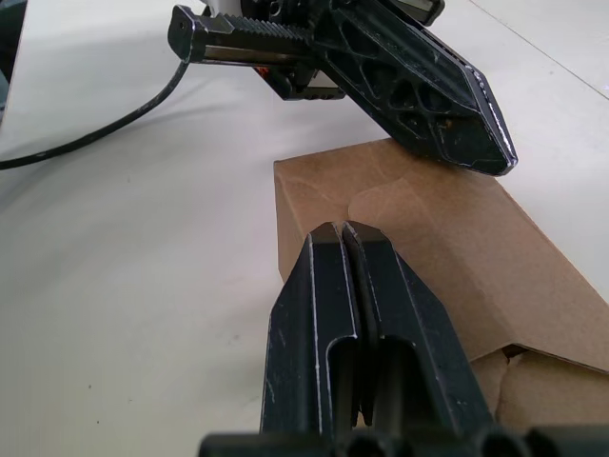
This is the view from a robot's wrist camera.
Query: Give the depth of point column 37, row 217 relative to the camera. No need to be exact.
Result: 0.20 meters
Query: Give the depth of point column 524, row 49 relative to the camera. No need to be exact.
Result: 0.28 meters
Query: Give the depth of point column 437, row 317 relative to the camera. No need to be exact.
Result: 0.06 meters
Query: Give the depth of point column 431, row 320 relative to the camera. No need to be exact.
Result: 0.06 meters
Query: Give the depth of point column 473, row 109 relative to the camera. No need to be exact.
Result: 0.10 meters
